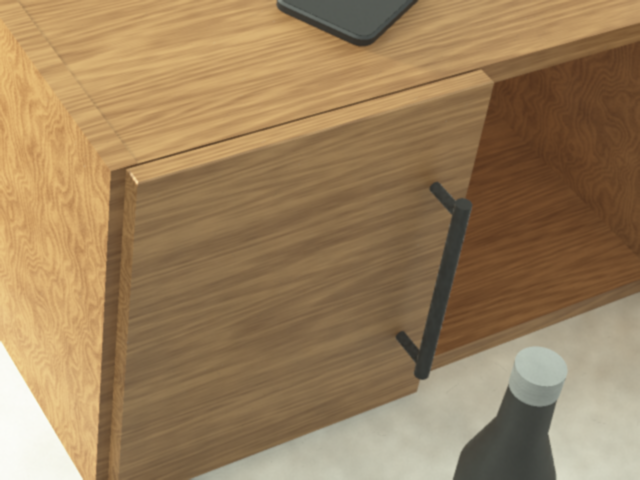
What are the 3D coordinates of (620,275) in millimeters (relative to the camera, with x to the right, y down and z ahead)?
(240, 28, 1293)

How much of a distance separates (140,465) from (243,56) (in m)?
0.28

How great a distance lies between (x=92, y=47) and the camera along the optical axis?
38.23 inches

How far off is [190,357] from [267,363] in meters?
0.07

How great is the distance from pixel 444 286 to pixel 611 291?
10.72 inches

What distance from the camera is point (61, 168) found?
3.151ft

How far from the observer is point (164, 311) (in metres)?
0.97

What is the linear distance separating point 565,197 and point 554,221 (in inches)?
1.34

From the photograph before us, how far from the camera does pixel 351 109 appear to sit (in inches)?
37.74

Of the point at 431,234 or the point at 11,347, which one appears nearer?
the point at 431,234

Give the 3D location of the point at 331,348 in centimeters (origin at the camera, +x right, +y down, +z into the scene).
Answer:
(0.8, 7.3, 109.5)

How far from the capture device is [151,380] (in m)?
1.01

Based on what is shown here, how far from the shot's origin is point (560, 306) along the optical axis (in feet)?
4.13

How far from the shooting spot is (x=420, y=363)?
110.5 cm

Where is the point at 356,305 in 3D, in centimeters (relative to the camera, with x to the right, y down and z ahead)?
(2.4, 4.3, 107.7)

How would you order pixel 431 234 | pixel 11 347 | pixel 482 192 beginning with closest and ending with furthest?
pixel 431 234
pixel 11 347
pixel 482 192

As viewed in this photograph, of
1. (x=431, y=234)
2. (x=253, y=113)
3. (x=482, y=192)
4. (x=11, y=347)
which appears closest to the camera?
(x=253, y=113)

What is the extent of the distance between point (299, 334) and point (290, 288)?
0.164ft

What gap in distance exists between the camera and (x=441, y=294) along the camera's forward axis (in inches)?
41.67

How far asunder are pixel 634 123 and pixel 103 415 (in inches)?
19.45

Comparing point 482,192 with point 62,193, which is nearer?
point 62,193

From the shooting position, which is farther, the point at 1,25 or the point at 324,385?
the point at 324,385

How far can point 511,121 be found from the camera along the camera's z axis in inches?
55.57
